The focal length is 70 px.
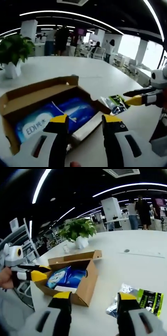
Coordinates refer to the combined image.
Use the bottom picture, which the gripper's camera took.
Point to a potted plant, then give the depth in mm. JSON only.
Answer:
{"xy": [77, 231], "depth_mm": 641}

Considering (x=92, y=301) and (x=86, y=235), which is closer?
(x=92, y=301)

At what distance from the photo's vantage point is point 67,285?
249 mm

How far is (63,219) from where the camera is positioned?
6.009 m

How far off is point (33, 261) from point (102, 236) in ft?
3.585

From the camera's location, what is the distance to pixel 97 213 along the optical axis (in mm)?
5548

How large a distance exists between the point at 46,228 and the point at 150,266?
267.05 inches

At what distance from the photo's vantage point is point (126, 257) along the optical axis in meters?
0.340

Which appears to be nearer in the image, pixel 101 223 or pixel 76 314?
pixel 76 314

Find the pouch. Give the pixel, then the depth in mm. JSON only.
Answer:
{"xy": [143, 301], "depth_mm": 118}

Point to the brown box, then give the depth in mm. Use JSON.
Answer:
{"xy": [82, 280], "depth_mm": 193}

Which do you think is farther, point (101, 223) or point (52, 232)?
point (52, 232)

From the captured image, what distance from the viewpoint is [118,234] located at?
2.588 ft

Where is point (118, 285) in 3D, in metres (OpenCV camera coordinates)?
(0.123, 0.118, 0.221)

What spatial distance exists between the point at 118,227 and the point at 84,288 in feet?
15.898

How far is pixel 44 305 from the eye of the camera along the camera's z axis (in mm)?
245

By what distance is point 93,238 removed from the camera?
93.3 cm

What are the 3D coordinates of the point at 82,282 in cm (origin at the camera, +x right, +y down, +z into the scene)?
(-0.4, 8.3, 19.2)

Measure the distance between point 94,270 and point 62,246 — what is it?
1150 mm

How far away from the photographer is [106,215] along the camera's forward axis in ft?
16.040
